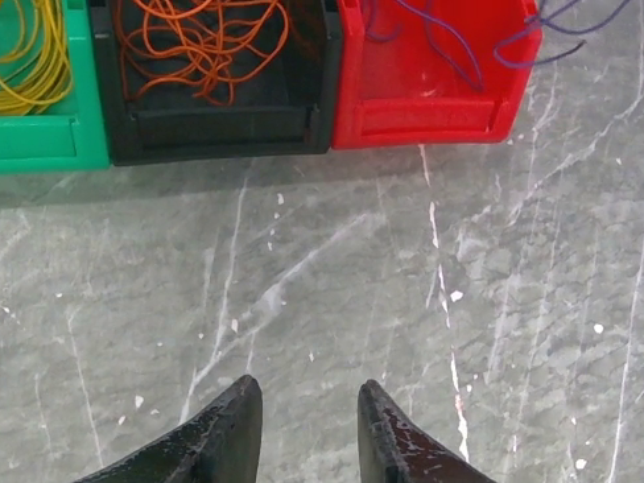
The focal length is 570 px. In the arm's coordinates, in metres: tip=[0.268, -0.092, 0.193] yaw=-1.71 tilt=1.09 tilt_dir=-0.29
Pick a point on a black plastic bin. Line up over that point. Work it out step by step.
Black plastic bin: pixel (164, 128)
Going straight down, the gripper lands at: (231, 403)
Error right in the image ≈ -0.045 m
Error up in the image ≈ 0.137 m
Image right, in the arm's axes = (cos(yaw), sin(yaw)) = (cos(-1.71), sin(-1.71)) = (-0.139, -0.990)
Image up, in the arm's axes = (-sin(yaw), cos(yaw)) = (0.990, -0.139)
Move = error right * image right + error up * image up = -0.045 * (-0.139, -0.990) + 0.137 * (0.990, -0.139) = (0.142, 0.026) m
Target = tip + move = (0.268, -0.092) + (0.142, 0.026) = (0.410, -0.066) m
Length of the move = sqrt(0.142^2 + 0.026^2) = 0.144 m
Lined up already (within 0.02 m)? 0.144 >= 0.02, so no
